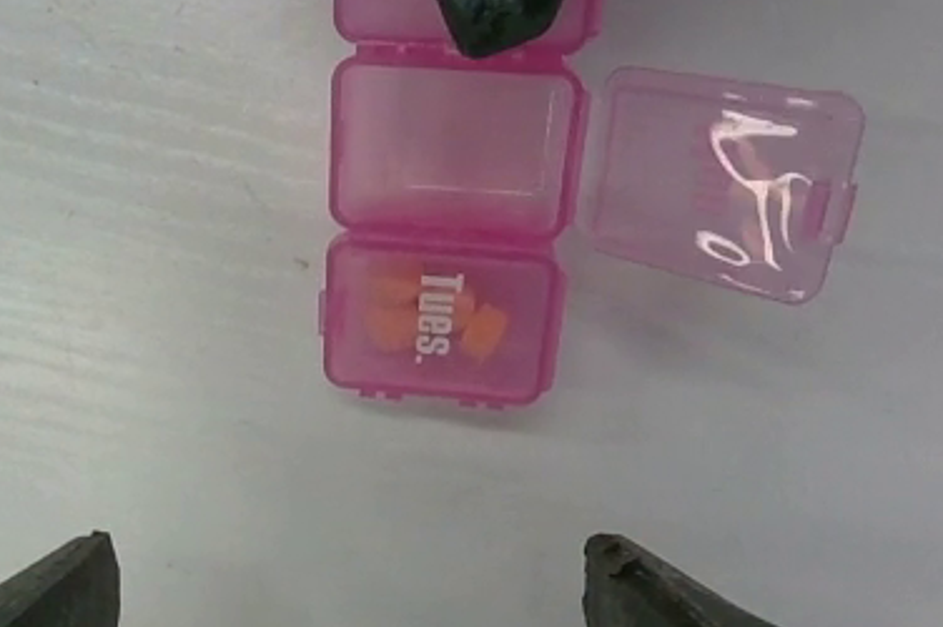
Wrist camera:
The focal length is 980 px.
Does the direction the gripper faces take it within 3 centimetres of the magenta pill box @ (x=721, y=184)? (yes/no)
No
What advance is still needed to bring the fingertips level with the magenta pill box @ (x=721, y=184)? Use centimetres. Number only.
7.1
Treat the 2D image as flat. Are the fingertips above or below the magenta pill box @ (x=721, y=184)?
Below
